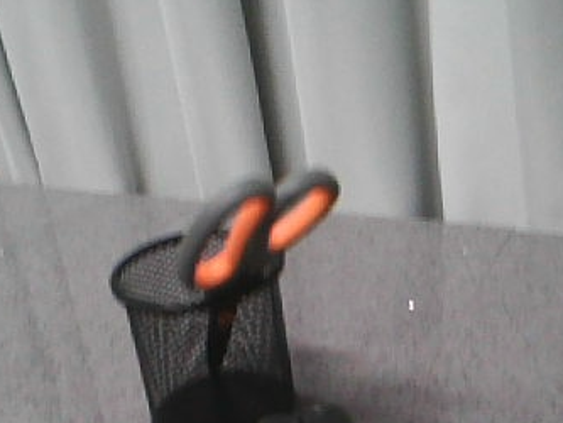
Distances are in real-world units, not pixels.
need distance the spot at pixel <39, 92> to the spot at pixel <262, 239>
Answer: Approx. 515 millimetres
Checking: how far is the spot at pixel <39, 92> from my camera right now?
Answer: Approx. 811 millimetres
Give me the range from the camera to the spot at pixel <117, 95>.
Answer: Approx. 806 millimetres
How much distance separates the camera from the spot at pixel <262, 239>?
Answer: Approx. 364 millimetres
How do the spot at pixel <357, 351> and the spot at pixel <516, 141> compare, which is closer to the camera?
Answer: The spot at pixel <357, 351>
